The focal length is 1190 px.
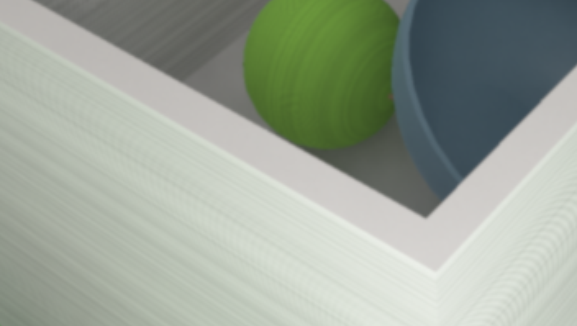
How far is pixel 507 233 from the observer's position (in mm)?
274

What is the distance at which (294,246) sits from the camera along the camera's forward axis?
29.1 cm

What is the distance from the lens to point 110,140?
1.071ft

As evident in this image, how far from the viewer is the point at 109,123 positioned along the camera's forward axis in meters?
0.320
